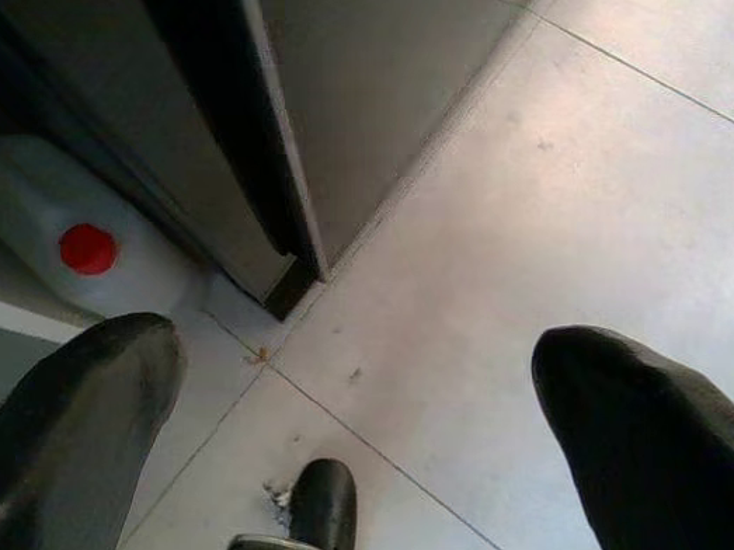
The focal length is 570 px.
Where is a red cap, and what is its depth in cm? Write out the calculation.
Position in the image: (89, 240)
Edges: (61, 237), (114, 263)
Size in pixels = √((114 − 61)² + (263 − 237)²) = 59 px
Real size ≈ 4.9 cm
Distance = focal length × real size / size in pixels = 570 × 4.9 / 59 = 47.3 cm
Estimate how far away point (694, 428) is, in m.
0.066
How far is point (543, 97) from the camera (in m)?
0.697
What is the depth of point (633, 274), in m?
0.648
